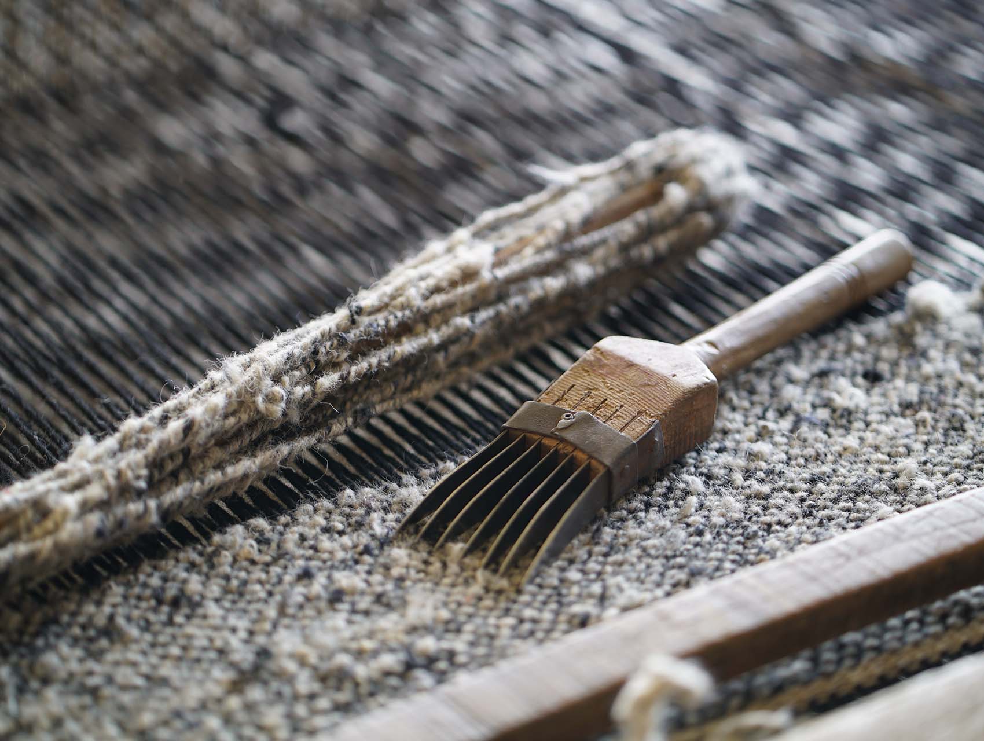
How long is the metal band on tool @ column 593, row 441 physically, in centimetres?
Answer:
about 5.2 centimeters
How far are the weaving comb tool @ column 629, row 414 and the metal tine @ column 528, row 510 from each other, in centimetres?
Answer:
about 5.2 centimeters
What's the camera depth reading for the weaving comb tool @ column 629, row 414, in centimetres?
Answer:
about 51.7 centimeters
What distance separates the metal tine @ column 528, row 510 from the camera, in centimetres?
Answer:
about 49.5 centimeters
